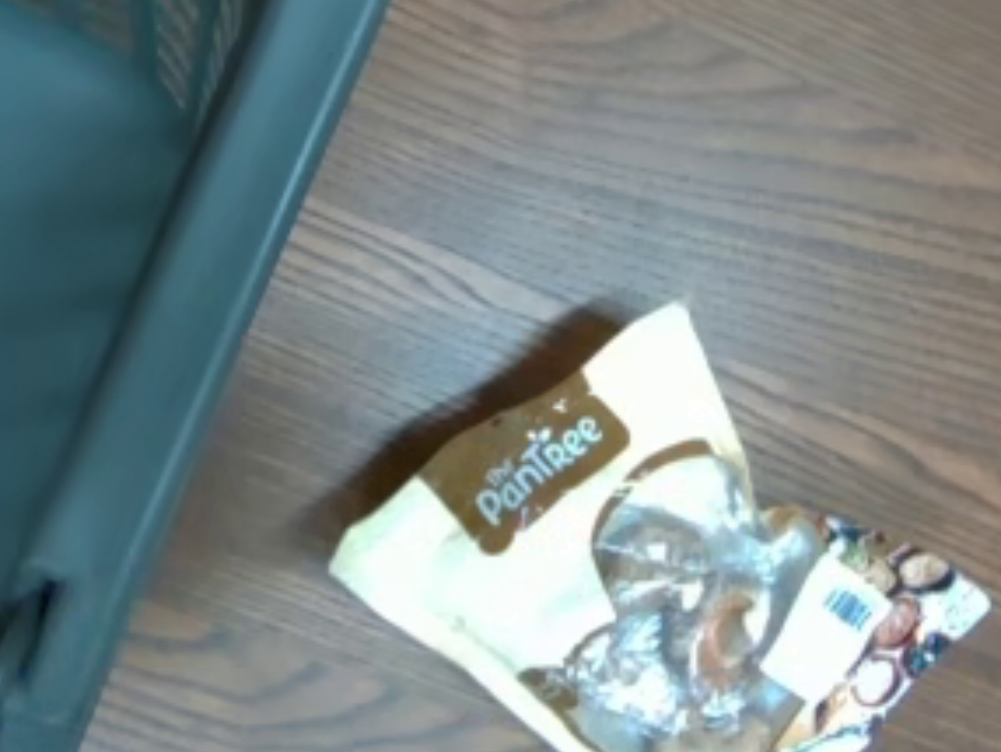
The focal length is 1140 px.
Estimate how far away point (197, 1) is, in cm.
27.9
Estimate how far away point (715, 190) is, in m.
0.460
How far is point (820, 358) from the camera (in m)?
0.463
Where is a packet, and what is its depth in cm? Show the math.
Location: (694, 627)
Edge pixels: (489, 424), (863, 751)
Span in the image = sqrt((863 - 489)^2 + (751 - 424)^2) = 497 px
Real span ≈ 19.6 cm
Depth = focal length * real span / span in the image = 1140 * 19.6 / 497 = 45.0 cm
